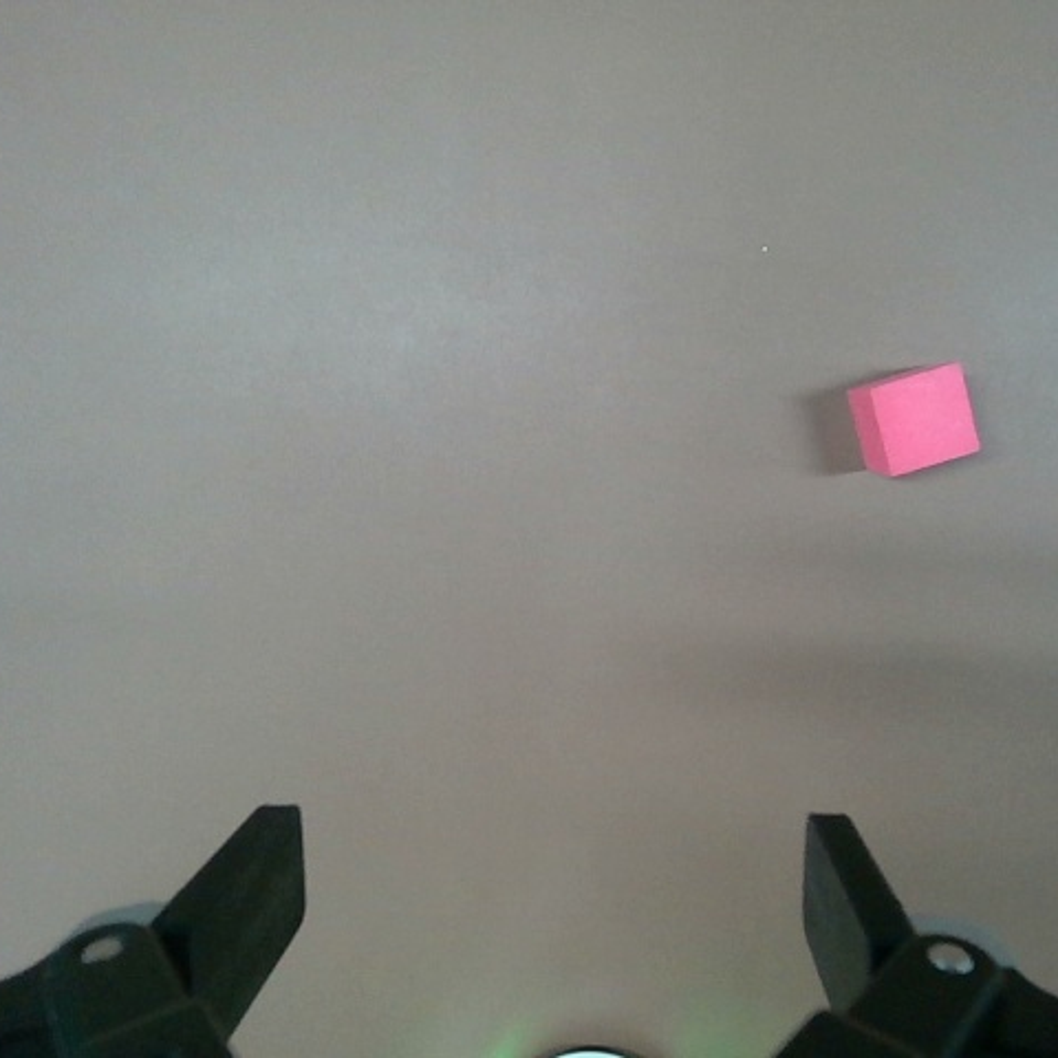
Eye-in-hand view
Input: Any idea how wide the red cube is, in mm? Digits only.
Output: 74
